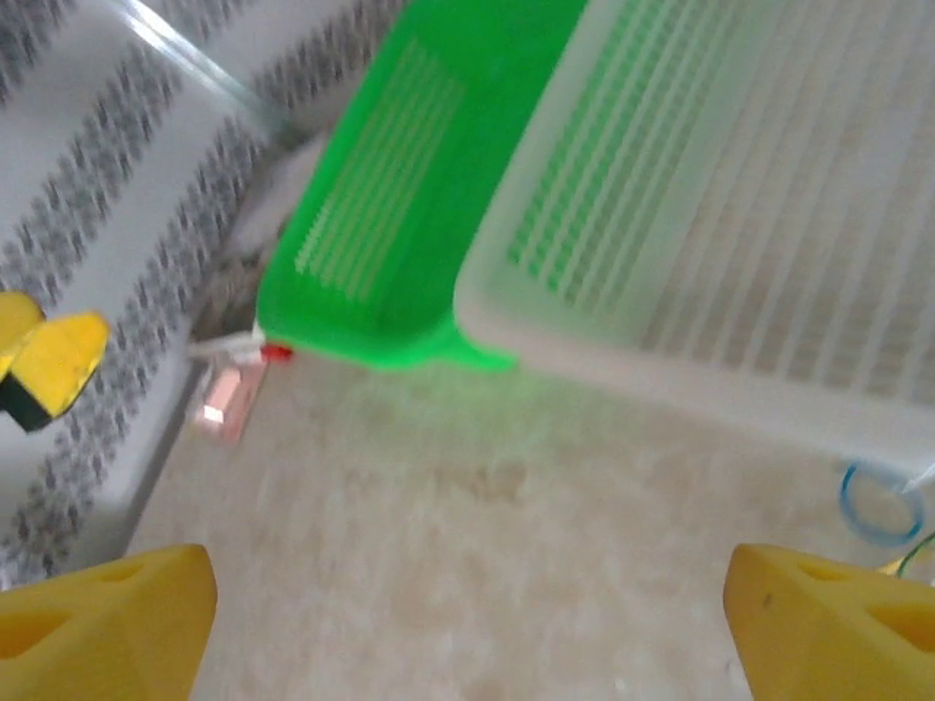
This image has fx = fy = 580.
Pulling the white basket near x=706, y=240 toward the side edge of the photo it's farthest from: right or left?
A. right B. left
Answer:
B
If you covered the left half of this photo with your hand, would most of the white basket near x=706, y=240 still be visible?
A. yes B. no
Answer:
A
